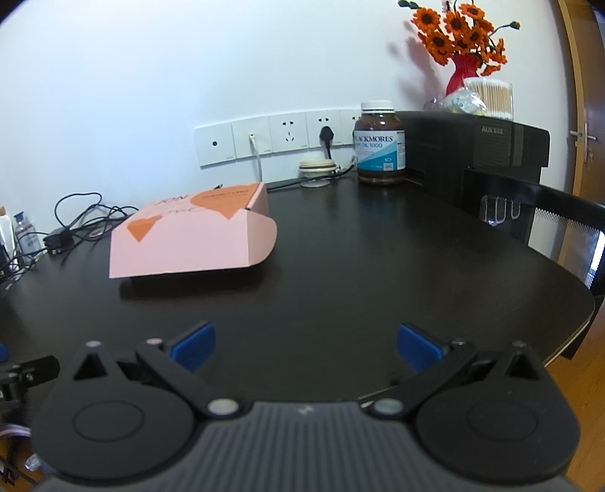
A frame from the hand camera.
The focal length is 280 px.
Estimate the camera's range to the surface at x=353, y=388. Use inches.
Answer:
5.7 in
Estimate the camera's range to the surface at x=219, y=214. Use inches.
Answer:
10.4 in
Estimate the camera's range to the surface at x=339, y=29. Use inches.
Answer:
20.1 in
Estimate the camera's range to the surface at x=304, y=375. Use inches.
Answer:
6.2 in
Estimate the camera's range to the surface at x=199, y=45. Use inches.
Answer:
18.4 in
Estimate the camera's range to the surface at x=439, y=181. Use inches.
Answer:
18.1 in
